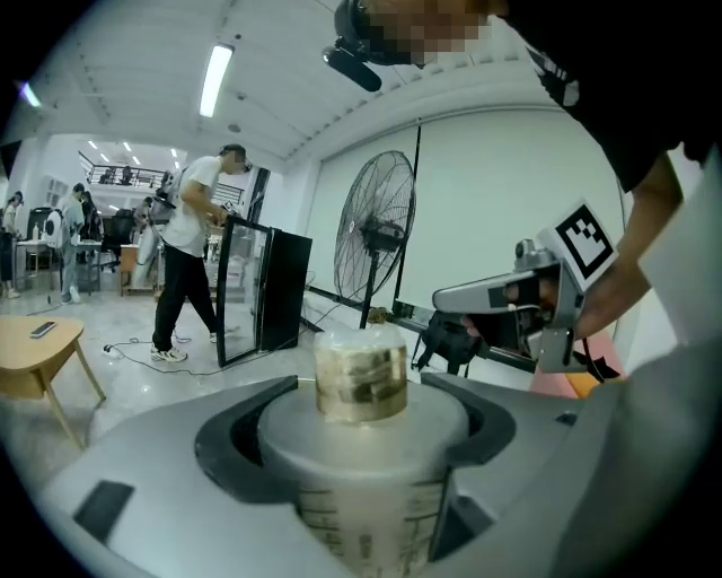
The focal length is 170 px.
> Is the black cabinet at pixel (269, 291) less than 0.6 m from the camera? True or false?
False
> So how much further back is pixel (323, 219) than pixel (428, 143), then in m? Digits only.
1.05
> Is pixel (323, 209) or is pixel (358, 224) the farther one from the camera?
pixel (323, 209)
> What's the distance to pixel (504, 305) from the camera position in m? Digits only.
0.13
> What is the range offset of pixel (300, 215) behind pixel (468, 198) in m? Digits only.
1.39
